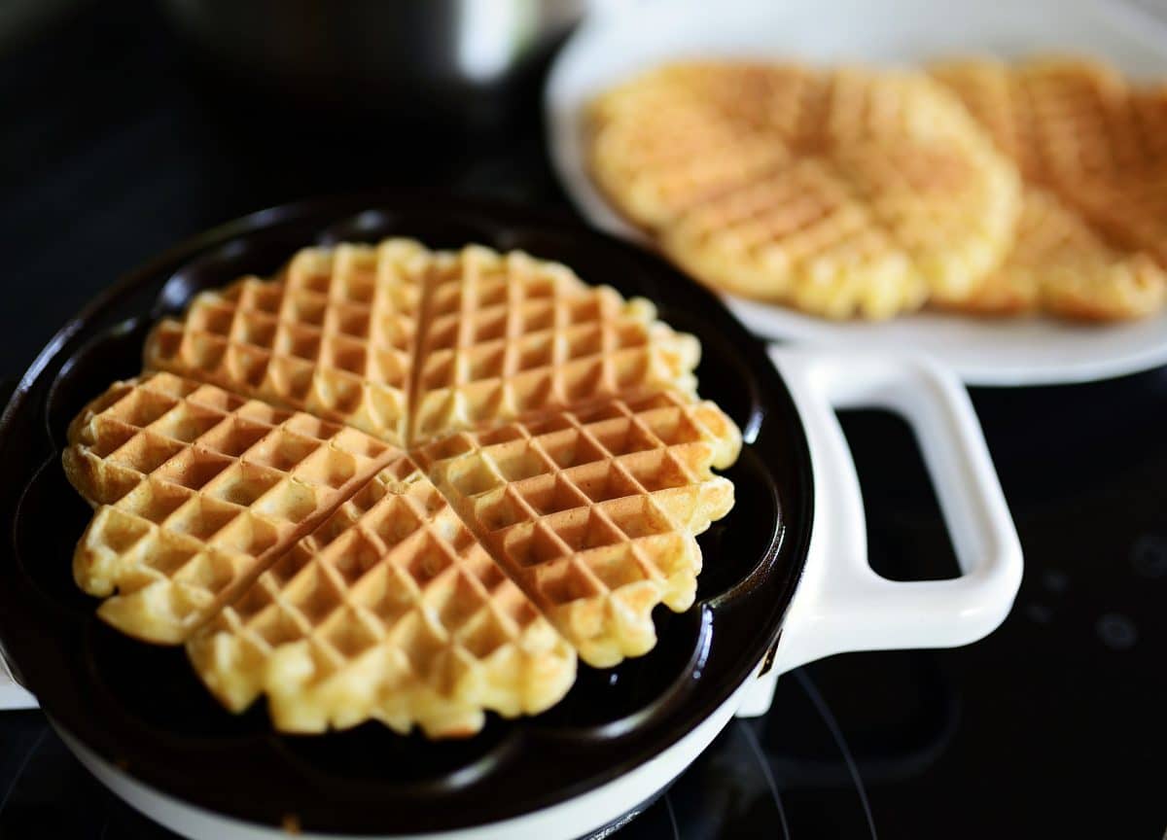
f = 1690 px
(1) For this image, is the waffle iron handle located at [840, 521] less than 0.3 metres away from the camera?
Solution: No
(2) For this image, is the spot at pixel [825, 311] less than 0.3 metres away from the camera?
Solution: No
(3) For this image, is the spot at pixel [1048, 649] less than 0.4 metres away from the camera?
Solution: No
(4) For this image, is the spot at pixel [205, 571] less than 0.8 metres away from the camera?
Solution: Yes
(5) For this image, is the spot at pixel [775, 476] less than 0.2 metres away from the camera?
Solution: No
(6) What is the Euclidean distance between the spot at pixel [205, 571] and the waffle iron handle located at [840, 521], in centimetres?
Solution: 16.0
